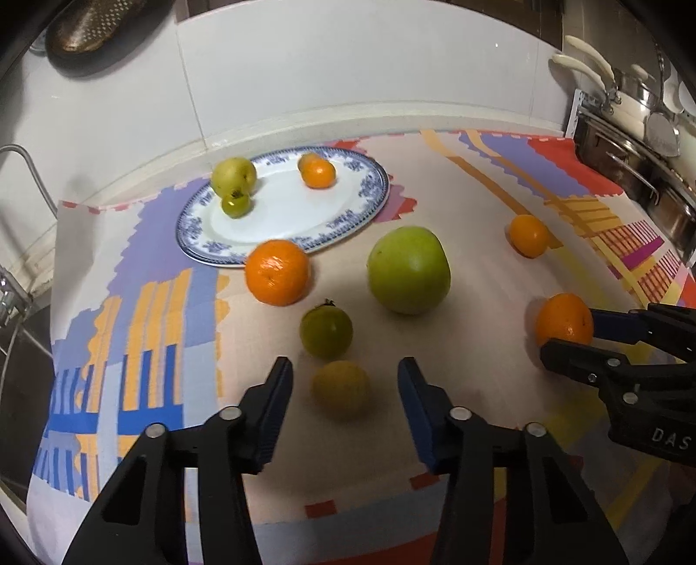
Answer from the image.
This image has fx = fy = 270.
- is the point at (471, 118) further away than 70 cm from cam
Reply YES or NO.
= NO
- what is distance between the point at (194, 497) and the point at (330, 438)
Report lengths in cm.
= 8.5
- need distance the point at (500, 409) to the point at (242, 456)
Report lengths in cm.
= 12.4
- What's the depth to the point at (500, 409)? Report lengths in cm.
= 11.5
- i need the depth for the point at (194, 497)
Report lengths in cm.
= 9.3
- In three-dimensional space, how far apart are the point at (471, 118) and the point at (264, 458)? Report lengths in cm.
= 49.4
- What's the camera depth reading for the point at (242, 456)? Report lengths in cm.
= 6.1
